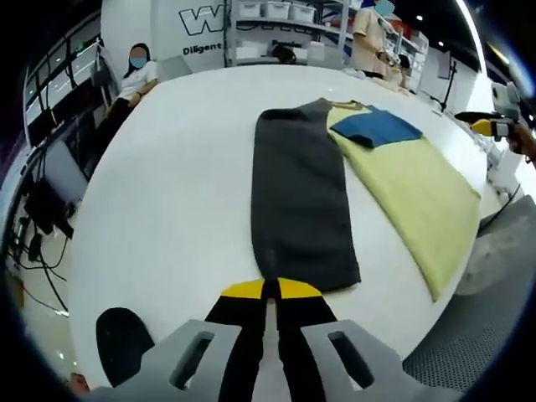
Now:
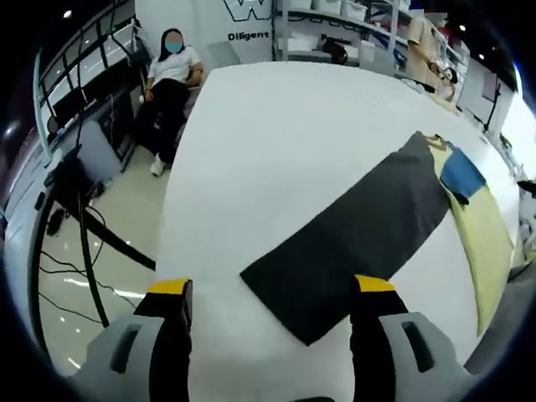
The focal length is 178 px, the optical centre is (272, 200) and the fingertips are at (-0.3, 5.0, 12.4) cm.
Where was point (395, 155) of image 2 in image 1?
[273, 111]
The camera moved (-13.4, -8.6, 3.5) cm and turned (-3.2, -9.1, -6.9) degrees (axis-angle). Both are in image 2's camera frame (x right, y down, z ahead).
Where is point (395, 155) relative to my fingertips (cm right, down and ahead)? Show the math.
Match in image 1: (273, 111)
Lens distortion: too large to triangulate
Depth by eye: about 23.3 cm
Right of the camera: about 20.1 cm
Down from the camera: about -7.4 cm
Offset = (right, down, depth) - fingertips = (20.1, -7.4, 23.3) - (-0.3, 5.0, 12.4) = (20.4, -12.4, 10.9) cm
Between the fingers? no
